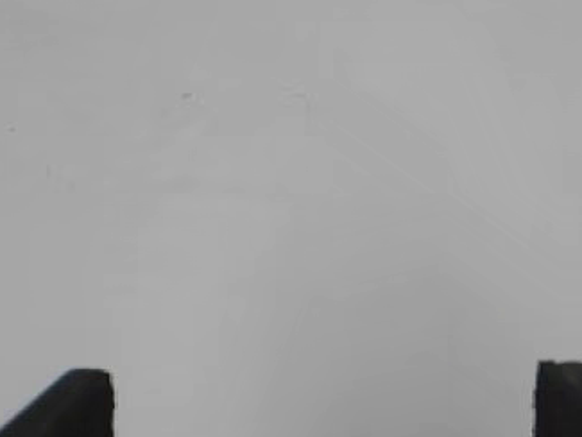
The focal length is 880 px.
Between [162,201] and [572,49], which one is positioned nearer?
[162,201]

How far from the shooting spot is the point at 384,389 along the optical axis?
1.238ft

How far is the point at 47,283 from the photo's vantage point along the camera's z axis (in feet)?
1.35

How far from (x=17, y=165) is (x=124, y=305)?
106 mm

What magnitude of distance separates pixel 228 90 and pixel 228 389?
0.18 metres

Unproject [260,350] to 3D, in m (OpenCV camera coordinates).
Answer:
(-0.013, 0.059, 0.390)

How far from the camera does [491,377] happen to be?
0.38m

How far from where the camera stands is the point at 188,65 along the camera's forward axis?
1.652ft

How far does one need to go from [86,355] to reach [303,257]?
0.357 ft

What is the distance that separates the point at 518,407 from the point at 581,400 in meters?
0.28

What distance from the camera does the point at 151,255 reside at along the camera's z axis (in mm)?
422

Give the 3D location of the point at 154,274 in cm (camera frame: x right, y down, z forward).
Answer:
(-6.4, 2.7, 41.5)

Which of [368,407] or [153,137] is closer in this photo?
[368,407]

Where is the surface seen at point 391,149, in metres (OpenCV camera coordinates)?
(0.053, -0.037, 0.464)

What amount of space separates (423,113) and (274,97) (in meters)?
0.08

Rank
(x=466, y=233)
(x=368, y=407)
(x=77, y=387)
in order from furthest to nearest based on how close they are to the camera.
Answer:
(x=466, y=233)
(x=368, y=407)
(x=77, y=387)

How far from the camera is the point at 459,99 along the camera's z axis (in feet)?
1.60

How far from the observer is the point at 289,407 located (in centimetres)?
37.3

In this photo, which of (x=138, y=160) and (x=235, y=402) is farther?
(x=138, y=160)

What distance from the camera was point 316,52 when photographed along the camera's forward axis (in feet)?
1.67

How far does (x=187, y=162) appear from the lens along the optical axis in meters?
0.46

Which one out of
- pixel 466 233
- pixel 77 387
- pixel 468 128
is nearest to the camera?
pixel 77 387

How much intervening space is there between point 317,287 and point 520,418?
10.9 cm
